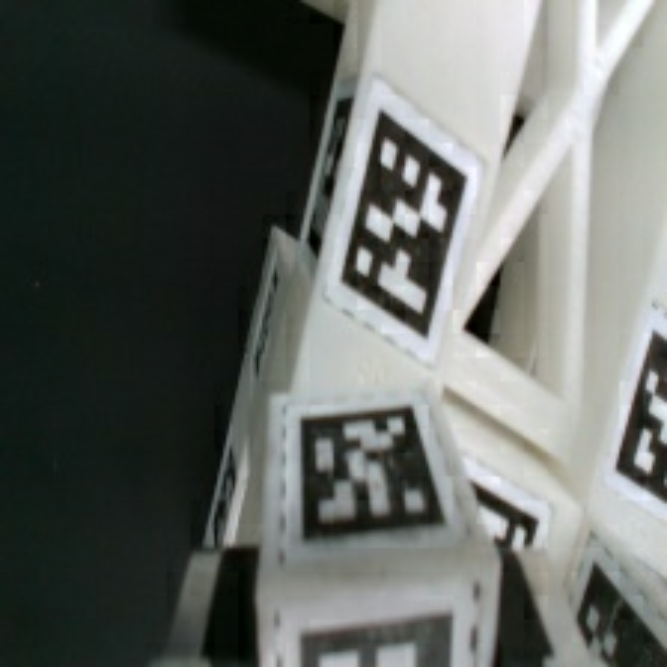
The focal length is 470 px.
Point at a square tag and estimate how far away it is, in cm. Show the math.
Location: (409, 198)
Edge pixels: (335, 203), (462, 235)
Size in the image = sqrt((462 - 335)**2 + (235 - 203)**2) = 131 px
Real size ~ 2.8 cm
Distance from the camera = focal length * real size / size in the image = 470 * 2.8 / 131 = 10.0 cm
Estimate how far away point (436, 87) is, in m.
0.096
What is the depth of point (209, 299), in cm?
18.6
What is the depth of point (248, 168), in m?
0.181
